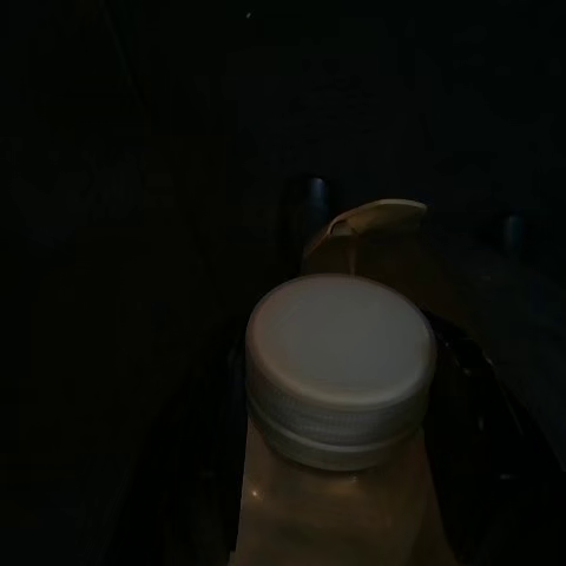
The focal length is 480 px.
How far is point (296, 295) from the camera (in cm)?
9.3
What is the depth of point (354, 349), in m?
0.086
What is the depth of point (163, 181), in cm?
71.6
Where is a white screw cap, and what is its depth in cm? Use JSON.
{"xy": [340, 353], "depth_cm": 8.4}
